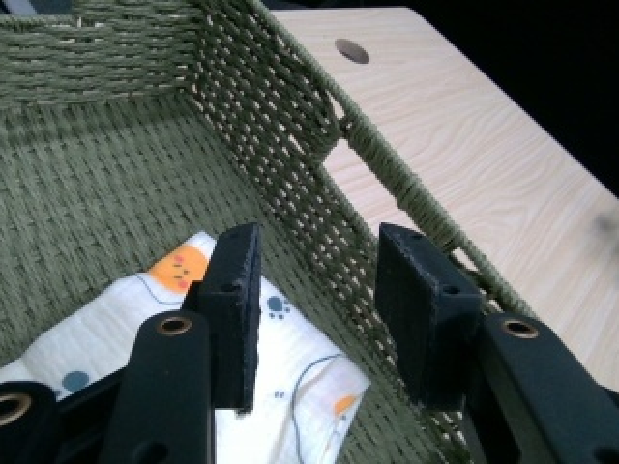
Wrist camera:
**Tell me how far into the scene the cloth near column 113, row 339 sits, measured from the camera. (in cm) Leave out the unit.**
20.0

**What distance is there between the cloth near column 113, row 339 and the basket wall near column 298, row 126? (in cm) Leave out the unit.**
16.1

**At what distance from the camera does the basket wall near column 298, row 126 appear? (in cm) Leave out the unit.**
26.1

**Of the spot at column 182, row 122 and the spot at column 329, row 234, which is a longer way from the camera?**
spot at column 182, row 122

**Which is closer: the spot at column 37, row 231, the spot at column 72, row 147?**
spot at column 37, row 231

